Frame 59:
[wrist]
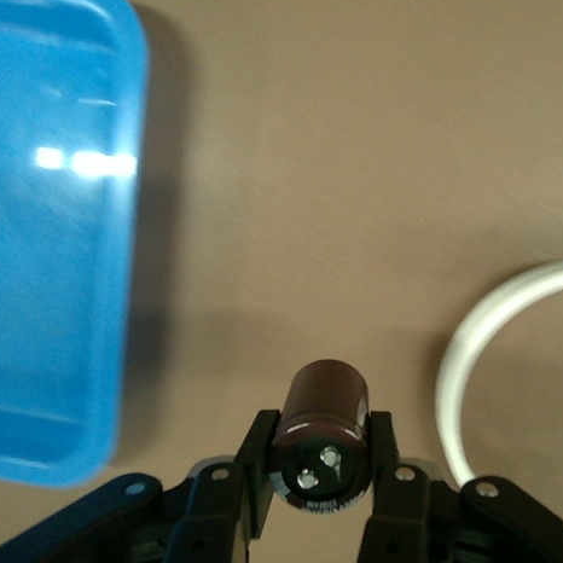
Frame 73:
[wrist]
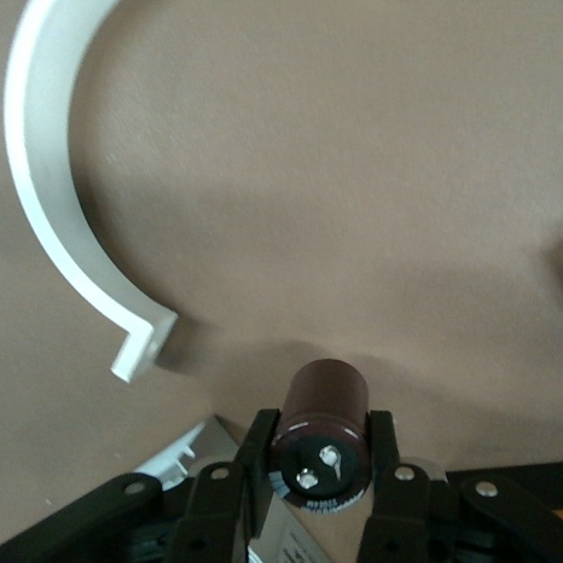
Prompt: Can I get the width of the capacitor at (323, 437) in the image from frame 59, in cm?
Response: 2.6cm.

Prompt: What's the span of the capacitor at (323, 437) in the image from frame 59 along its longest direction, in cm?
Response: 4.8cm.

